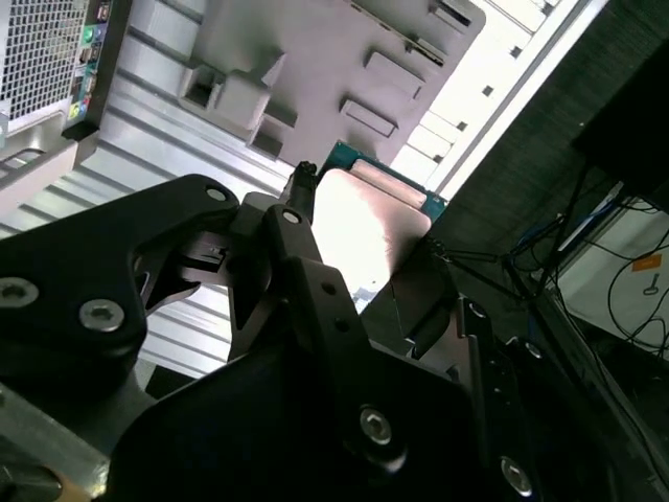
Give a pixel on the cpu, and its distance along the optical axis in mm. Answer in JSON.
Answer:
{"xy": [366, 225], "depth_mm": 145}

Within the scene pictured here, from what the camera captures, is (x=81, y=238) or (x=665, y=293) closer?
(x=81, y=238)

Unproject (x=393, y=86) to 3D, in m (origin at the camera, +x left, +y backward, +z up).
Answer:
(-0.057, -0.388, 0.153)

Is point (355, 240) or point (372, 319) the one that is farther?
point (372, 319)

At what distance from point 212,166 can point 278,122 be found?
4.34 inches

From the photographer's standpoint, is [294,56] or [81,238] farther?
[294,56]

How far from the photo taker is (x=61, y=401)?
5.8 centimetres

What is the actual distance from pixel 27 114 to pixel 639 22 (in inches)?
54.78

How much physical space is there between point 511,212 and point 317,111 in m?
1.177

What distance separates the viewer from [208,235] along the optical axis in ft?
0.327

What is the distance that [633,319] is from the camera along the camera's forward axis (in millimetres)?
1476

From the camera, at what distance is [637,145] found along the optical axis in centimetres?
110.2

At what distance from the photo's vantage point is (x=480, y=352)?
0.094 meters

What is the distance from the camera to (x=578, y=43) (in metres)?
1.115

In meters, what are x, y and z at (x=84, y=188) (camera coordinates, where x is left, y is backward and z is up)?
(0.277, -0.458, 0.067)

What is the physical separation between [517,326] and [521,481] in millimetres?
1778

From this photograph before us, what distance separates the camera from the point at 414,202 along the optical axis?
0.465ft

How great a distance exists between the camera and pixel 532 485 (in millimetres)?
66
